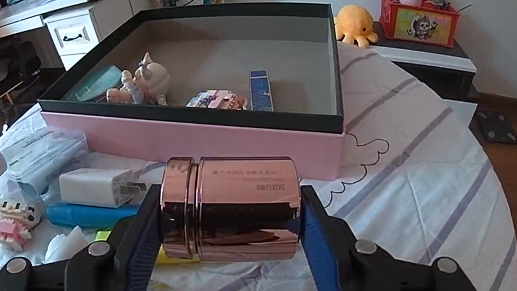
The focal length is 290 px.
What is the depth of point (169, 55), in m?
0.395
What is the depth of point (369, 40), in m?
1.014
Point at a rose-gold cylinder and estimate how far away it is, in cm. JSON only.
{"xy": [223, 208], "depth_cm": 10.0}
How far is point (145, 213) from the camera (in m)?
0.093
